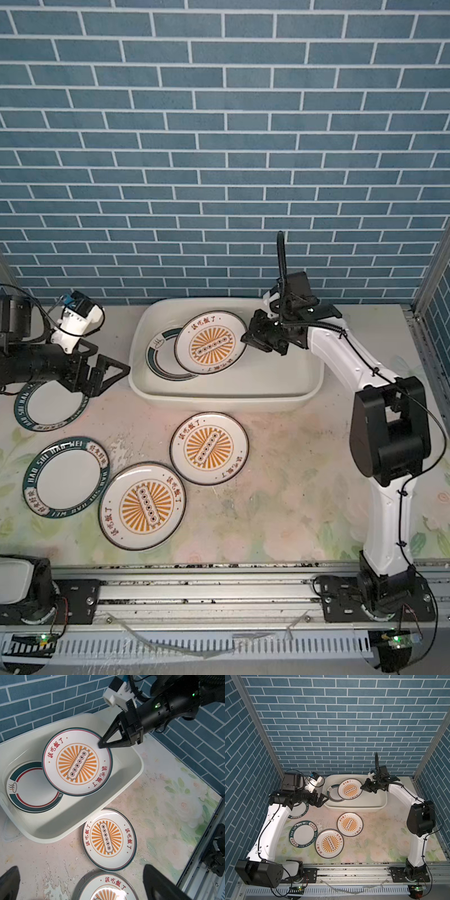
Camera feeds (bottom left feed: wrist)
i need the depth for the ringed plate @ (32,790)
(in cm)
Roughly 35.9 cm.
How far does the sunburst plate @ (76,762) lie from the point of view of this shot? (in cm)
32.1 cm, roughly.
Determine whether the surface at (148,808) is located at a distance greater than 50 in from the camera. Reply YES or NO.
NO
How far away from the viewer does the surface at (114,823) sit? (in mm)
It's about 441 mm away.
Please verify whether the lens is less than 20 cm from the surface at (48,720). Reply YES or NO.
NO
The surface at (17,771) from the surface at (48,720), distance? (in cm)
Approximately 26.7 cm.
